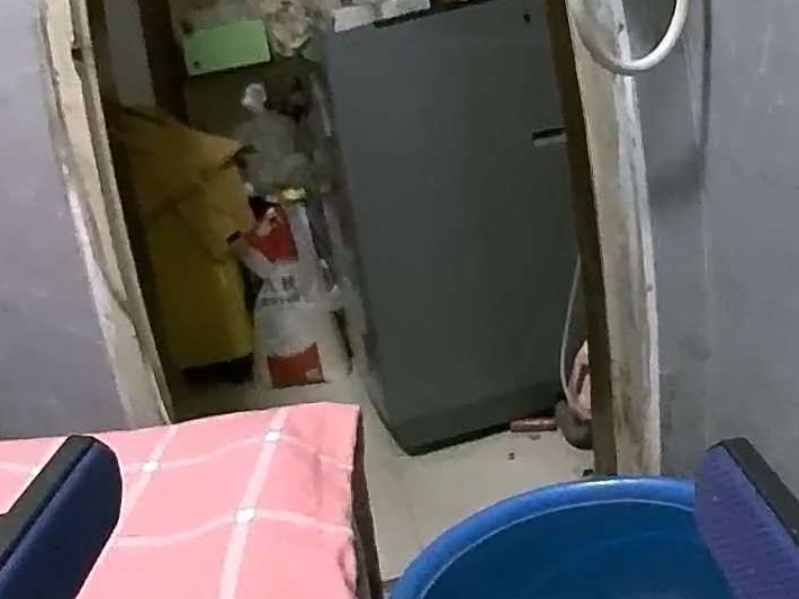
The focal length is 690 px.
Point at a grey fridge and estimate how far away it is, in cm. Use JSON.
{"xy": [440, 122], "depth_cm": 124.9}
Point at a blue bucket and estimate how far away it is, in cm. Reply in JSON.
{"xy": [584, 590], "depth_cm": 50.5}
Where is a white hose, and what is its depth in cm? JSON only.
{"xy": [596, 41], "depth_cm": 78.0}
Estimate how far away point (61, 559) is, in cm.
8.3
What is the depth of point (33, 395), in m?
0.866
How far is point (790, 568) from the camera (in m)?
0.074
